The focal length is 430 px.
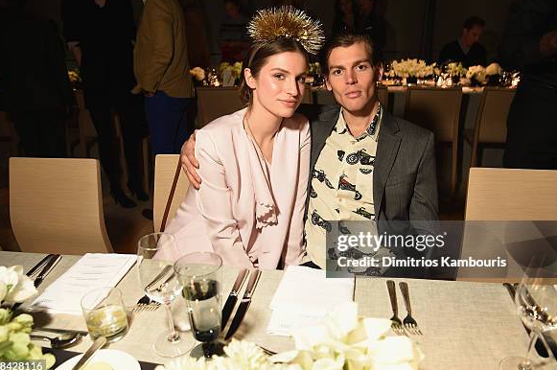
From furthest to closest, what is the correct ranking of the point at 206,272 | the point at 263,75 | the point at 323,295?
1. the point at 263,75
2. the point at 323,295
3. the point at 206,272

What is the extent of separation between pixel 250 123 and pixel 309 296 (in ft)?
2.87

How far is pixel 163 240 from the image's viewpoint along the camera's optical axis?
1.22 m

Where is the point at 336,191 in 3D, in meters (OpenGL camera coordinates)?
(0.25, -0.03, -1.80)

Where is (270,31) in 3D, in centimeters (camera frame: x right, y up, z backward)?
(-3, 60, -167)

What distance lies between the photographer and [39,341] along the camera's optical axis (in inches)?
40.8

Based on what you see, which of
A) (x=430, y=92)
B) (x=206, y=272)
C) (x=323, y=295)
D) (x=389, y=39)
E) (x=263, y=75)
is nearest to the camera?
(x=206, y=272)

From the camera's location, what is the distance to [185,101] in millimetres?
3786

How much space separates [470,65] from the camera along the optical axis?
5.18 meters

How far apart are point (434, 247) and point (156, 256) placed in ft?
5.05

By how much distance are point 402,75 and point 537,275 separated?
149 inches

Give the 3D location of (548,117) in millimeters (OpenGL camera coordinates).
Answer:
(1350, 338, -2153)

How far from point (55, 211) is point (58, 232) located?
105 mm

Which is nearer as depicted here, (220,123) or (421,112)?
(220,123)

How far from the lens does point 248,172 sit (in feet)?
5.73

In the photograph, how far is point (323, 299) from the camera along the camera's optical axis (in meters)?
1.17

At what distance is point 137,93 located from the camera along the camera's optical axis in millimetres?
3744

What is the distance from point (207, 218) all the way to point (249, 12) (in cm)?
653

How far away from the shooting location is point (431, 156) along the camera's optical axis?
1.71 metres

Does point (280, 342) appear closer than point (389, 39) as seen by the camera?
Yes

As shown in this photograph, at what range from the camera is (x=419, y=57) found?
24.7 feet

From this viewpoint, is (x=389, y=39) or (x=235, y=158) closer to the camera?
(x=235, y=158)

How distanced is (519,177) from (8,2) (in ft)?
11.1
